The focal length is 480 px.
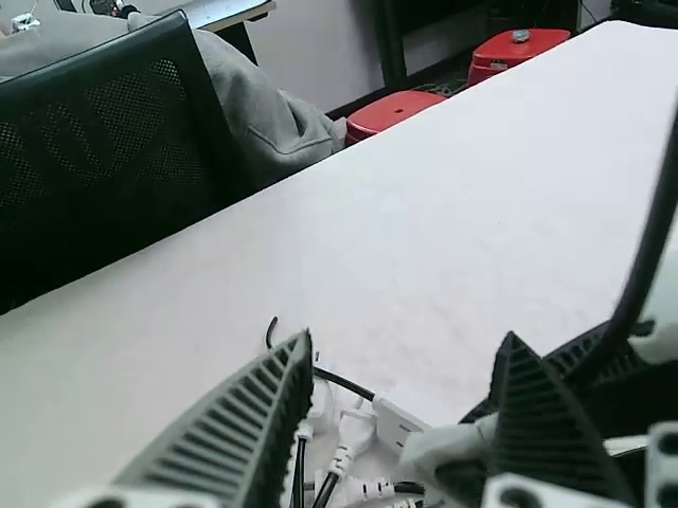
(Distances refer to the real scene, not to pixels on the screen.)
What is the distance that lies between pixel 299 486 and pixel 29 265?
0.45 meters

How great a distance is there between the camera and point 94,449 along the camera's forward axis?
0.888 ft

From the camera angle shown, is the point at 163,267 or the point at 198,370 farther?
the point at 163,267

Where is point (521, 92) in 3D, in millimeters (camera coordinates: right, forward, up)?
(176, 440, 142)

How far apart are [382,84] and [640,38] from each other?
63.89 inches

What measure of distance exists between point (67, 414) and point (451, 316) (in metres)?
0.24

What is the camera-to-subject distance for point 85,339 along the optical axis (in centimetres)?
33.2

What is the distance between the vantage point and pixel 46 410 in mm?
297

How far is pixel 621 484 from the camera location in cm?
8.1

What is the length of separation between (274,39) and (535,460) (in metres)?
1.80

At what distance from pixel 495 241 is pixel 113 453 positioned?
26.0 centimetres

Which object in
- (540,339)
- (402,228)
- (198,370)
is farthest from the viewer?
(402,228)

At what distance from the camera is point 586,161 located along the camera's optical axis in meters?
0.35

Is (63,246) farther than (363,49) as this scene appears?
No

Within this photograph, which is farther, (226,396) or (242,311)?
(242,311)

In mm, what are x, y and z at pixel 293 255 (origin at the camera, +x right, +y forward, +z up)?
(-25, 347, -5)

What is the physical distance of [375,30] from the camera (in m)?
1.88

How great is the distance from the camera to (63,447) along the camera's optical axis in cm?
27.6

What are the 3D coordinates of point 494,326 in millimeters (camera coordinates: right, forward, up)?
(92, 269, -44)

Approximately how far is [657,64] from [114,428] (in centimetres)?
51.7

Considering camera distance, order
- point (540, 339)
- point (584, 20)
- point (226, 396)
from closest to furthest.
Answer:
1. point (226, 396)
2. point (540, 339)
3. point (584, 20)

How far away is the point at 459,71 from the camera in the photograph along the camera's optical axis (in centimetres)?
203.2

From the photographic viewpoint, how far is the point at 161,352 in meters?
0.31
